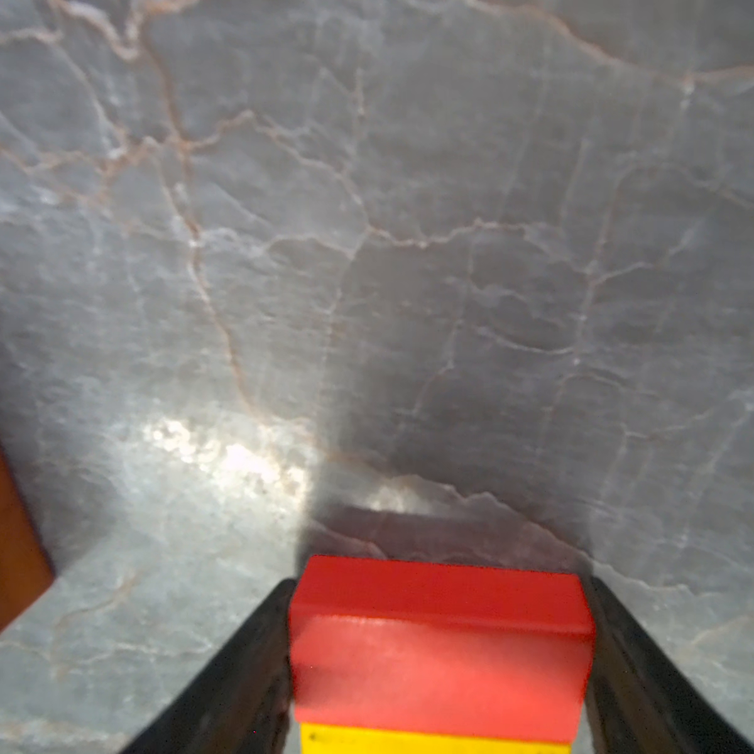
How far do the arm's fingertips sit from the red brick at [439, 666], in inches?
0.6
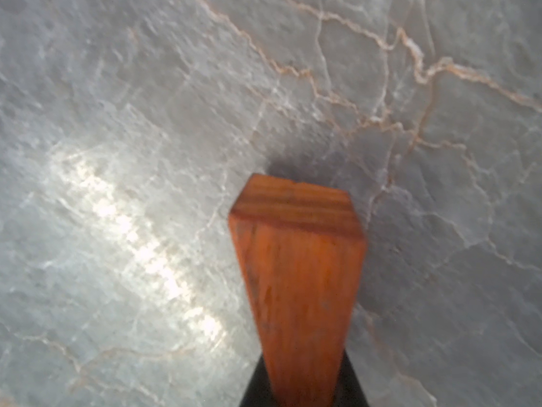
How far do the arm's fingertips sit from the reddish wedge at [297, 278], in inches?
1.8
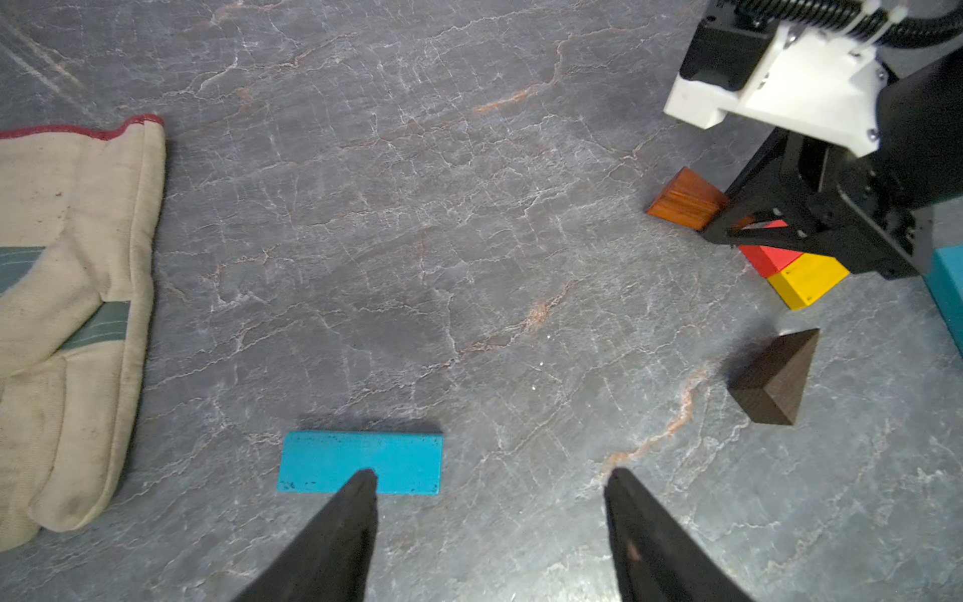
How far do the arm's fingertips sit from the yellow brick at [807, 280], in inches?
11.0
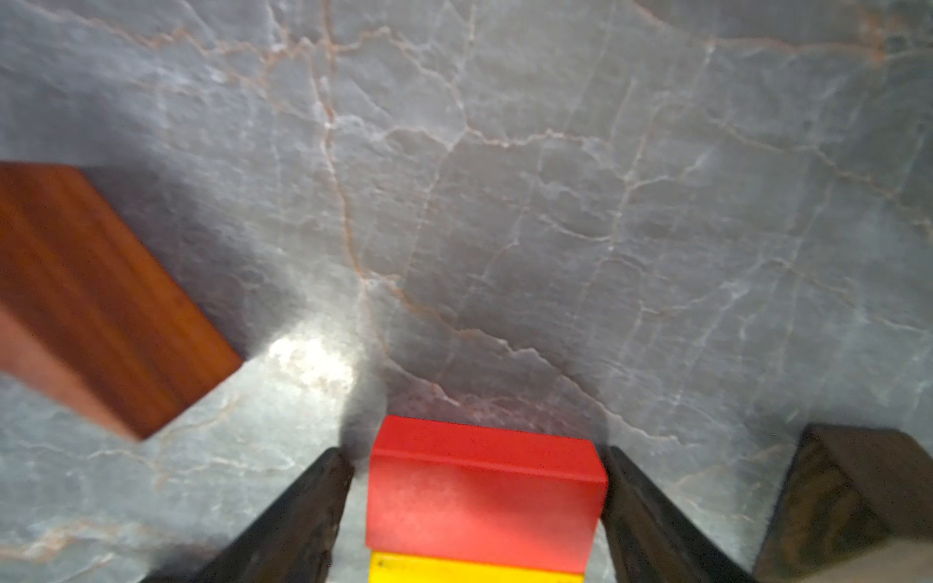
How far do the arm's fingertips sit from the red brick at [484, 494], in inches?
0.6
